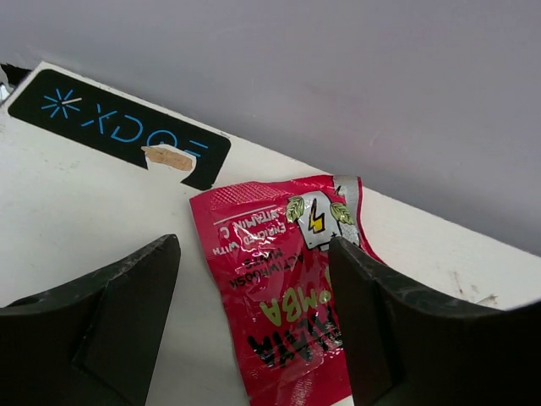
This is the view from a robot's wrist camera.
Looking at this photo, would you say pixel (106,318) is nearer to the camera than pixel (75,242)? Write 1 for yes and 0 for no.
1
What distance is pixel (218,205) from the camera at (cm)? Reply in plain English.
Estimated at 15.6 cm.
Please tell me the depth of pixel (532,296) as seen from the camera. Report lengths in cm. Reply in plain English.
Close to 17.9 cm.
